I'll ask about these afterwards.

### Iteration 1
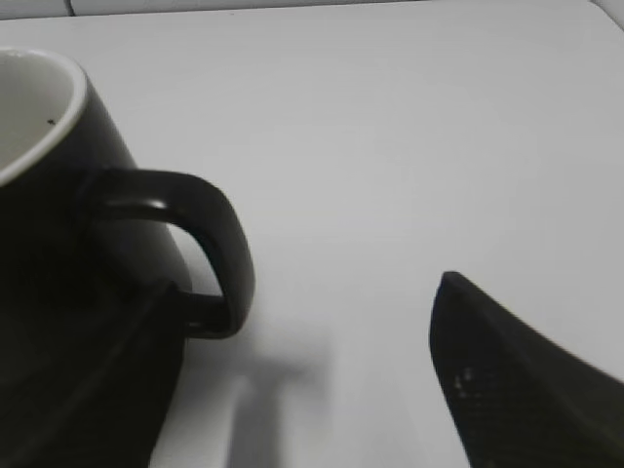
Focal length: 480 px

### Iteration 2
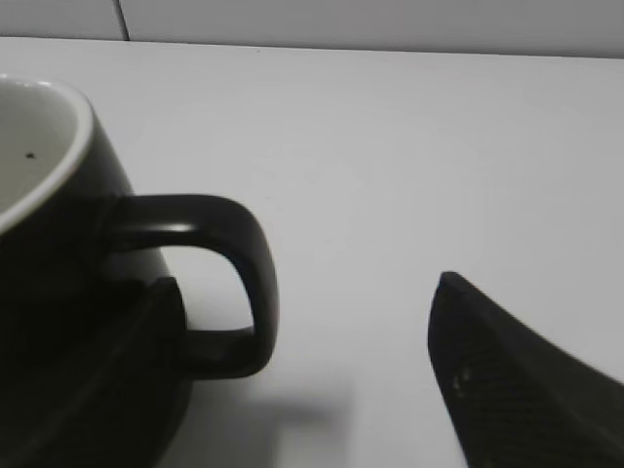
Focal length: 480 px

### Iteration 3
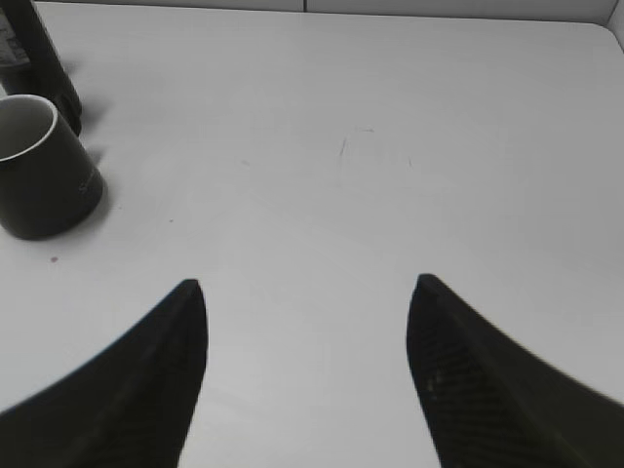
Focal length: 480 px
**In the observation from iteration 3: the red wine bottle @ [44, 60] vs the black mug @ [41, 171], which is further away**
the red wine bottle

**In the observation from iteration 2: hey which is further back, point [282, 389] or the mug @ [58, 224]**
point [282, 389]

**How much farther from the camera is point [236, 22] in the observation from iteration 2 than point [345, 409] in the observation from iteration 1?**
19.8 cm

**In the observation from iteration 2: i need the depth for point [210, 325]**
16.9 cm

